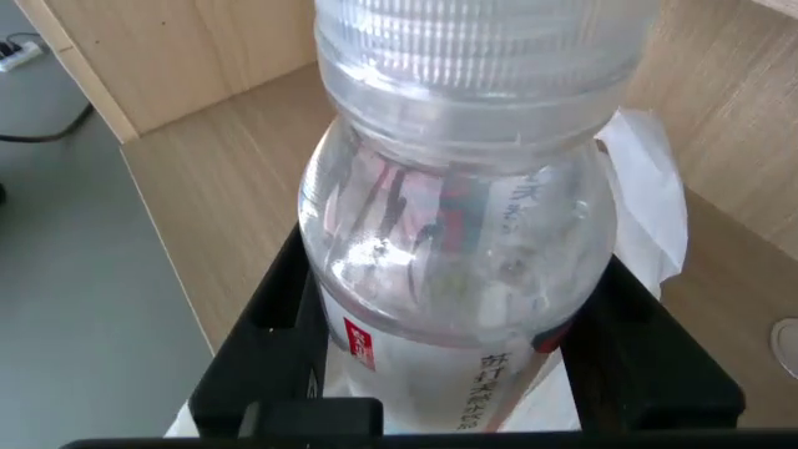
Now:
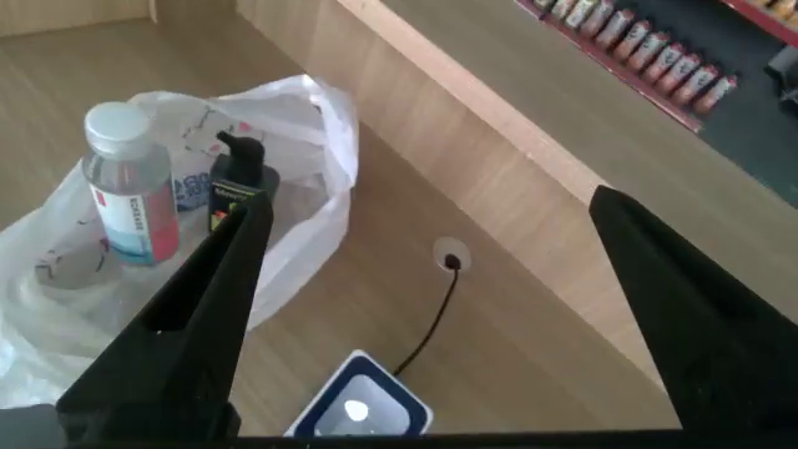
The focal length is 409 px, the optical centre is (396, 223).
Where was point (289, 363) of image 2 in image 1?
out of view
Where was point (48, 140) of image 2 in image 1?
[265, 204]
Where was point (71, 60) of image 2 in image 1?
[286, 112]
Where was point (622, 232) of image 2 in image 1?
on the gripper
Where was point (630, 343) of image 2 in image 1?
out of view
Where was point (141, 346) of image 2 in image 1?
on the gripper
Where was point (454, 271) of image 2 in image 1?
out of view
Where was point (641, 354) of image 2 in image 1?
out of view
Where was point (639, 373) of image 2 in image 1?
out of view
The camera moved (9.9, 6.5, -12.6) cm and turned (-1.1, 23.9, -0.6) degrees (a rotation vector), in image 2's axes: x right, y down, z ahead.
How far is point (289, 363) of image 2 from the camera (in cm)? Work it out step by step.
Match in image 1: out of view, so can't triangulate
Estimated depth ~ 40.2 cm
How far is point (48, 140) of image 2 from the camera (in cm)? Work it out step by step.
Match in image 1: (265, 204)
Lens distortion: small
Corrected for the turn = (265, 204) rotated by (1.1, -23.9, 0.6) degrees = (32, 187)
Parallax in y = 187 - 140 = 47 px
Pixels from centre = 187 - 223 = -36 px
Depth = (focal length * move down - pixels from centre * move ahead) / parallax = (409 * 6.5 - (-36) * (-12.6)) / 47 = (2658.5 - 453.6) / 47 = 2204.9 / 47 = 46.9 cm
